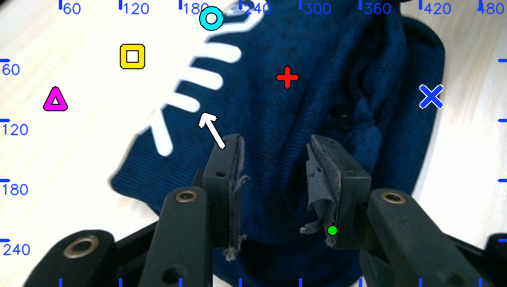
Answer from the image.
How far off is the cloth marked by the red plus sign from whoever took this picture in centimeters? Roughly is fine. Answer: approx. 15 centimetres
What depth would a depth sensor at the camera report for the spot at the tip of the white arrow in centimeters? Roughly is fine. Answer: approx. 16 centimetres
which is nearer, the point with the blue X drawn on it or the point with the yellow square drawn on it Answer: the point with the blue X drawn on it
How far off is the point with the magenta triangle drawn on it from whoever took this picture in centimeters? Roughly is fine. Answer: approx. 26 centimetres
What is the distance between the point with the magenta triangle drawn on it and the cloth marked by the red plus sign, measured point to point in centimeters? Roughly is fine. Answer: approx. 25 centimetres
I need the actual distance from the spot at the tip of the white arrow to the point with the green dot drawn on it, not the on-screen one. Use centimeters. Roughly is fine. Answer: approx. 10 centimetres
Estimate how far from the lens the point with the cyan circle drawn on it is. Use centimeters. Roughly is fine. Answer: approx. 27 centimetres
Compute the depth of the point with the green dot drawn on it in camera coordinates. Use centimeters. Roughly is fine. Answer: approx. 8 centimetres
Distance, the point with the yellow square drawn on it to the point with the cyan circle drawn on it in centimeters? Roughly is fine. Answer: approx. 9 centimetres
